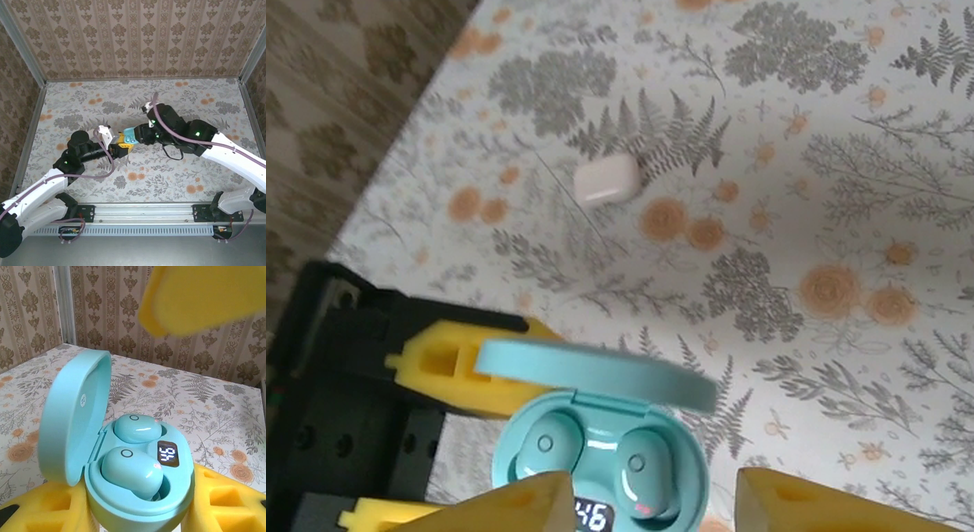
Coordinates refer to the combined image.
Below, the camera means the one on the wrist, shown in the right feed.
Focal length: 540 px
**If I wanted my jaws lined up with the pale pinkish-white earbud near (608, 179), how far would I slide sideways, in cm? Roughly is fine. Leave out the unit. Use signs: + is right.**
-3

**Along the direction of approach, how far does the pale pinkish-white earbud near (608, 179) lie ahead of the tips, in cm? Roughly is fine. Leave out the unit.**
39

